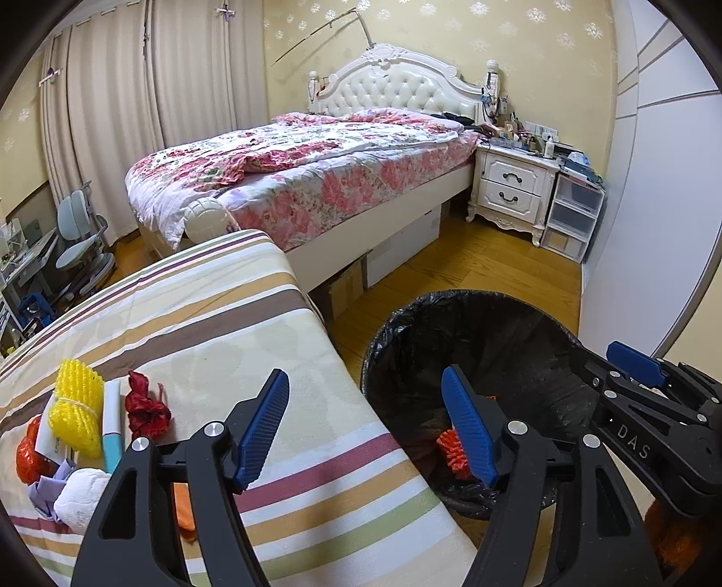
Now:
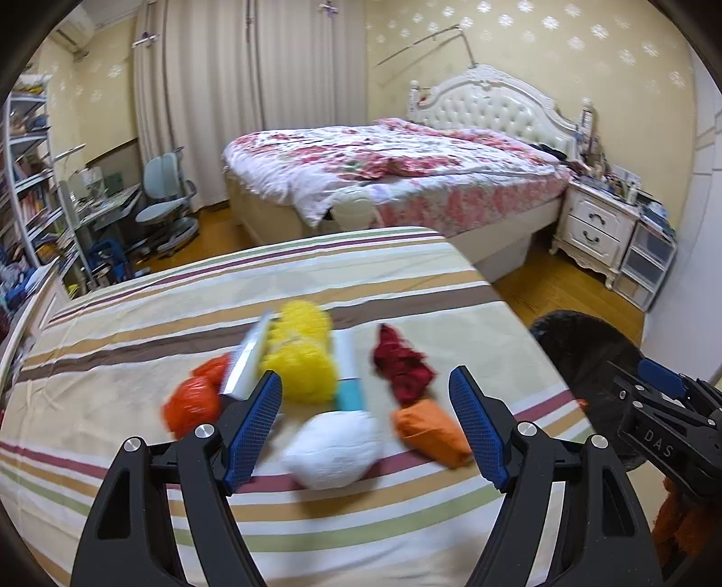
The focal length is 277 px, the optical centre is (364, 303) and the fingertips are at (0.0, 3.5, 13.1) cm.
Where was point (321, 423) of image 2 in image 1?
[70, 480]
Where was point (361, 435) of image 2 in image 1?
[90, 495]
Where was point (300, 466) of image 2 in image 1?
[61, 516]
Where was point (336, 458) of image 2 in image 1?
[78, 512]
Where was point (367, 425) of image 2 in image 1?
[95, 485]
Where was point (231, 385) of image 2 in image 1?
[38, 444]
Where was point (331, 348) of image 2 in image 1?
[102, 402]
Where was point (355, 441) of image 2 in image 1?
[86, 499]
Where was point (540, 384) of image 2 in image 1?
[326, 432]
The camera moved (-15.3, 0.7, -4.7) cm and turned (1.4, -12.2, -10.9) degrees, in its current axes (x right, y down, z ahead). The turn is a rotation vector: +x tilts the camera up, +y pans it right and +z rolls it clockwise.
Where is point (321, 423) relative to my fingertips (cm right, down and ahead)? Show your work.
In image 1: (70, 480)
Lens distortion: too large to triangulate
Estimated depth ≈ 14.3 cm
Right of the camera ≈ -2.4 cm
Down from the camera ≈ 6.7 cm
From the fingertips = (right, down, depth) − fingertips = (-2.4, 6.7, 14.3) − (0.0, 3.5, 13.1) = (-2.4, 3.2, 1.2) cm
Between the fingers? no
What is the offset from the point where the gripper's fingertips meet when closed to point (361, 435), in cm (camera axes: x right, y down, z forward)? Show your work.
In image 1: (90, 495)
Lens distortion: too large to triangulate
Estimated depth ≈ 14.1 cm
Right of the camera ≈ -0.2 cm
Down from the camera ≈ 7.3 cm
From the fingertips = (right, down, depth) − fingertips = (-0.2, 7.3, 14.1) − (0.0, 3.5, 13.1) = (-0.2, 3.8, 1.0) cm
Between the fingers? no
